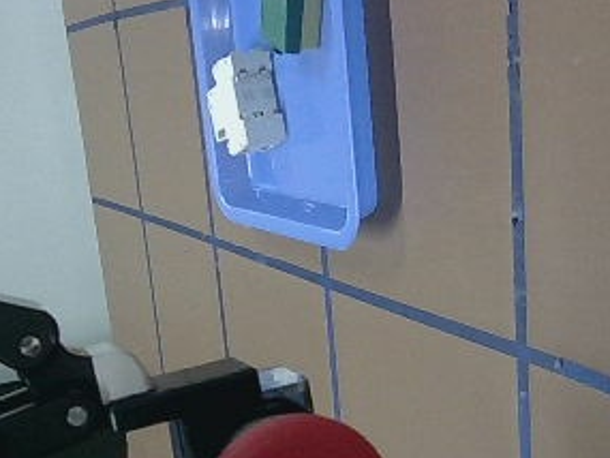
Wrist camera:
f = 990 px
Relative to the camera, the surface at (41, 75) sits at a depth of 174.7cm.
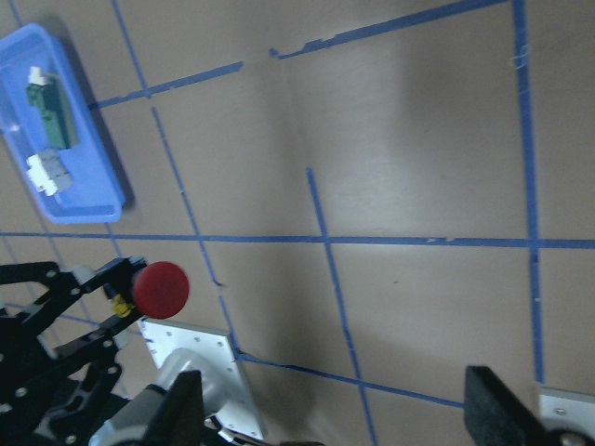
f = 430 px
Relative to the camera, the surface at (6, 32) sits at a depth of 72.9cm.
